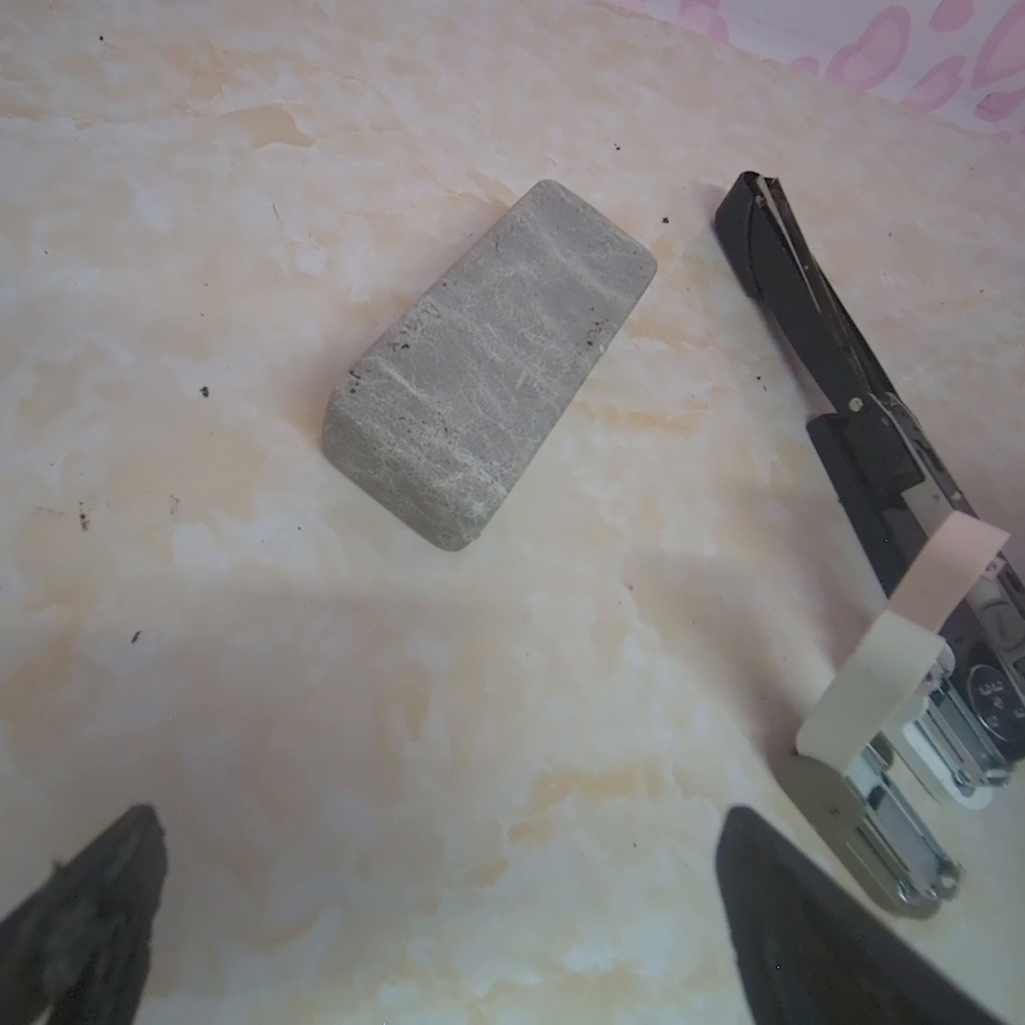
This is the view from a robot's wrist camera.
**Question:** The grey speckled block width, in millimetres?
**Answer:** 63 mm.

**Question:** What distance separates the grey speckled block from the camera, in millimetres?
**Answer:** 192 mm.

